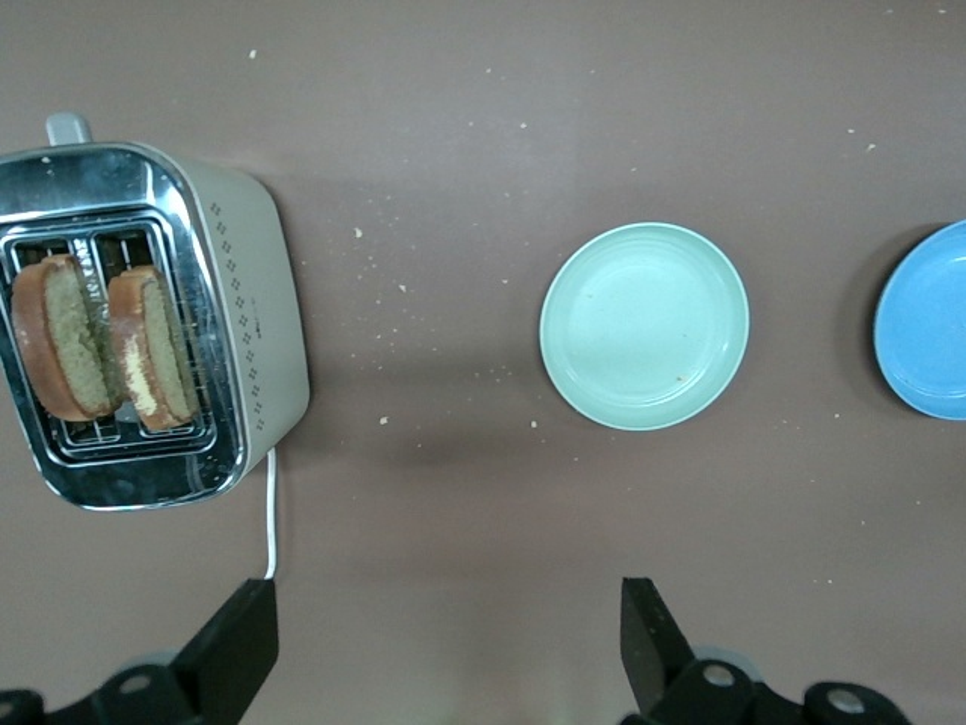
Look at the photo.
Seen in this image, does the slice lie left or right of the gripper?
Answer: left
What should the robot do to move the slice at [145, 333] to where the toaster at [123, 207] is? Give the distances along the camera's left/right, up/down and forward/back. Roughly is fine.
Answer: left 0.03 metres, up 0.08 metres, forward 0.02 metres
